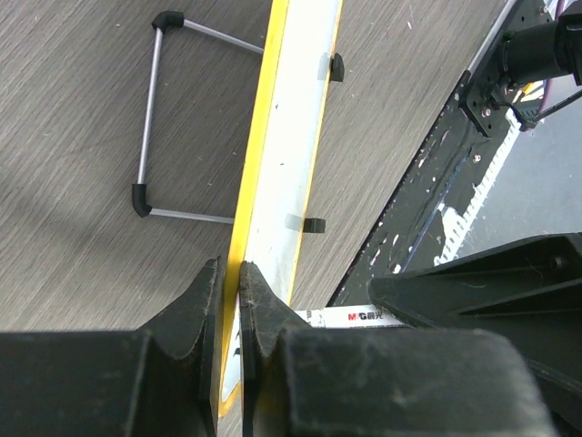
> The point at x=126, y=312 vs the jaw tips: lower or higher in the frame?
lower
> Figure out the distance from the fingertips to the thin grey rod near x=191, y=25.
~23.7 cm
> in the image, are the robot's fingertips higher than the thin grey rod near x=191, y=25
no
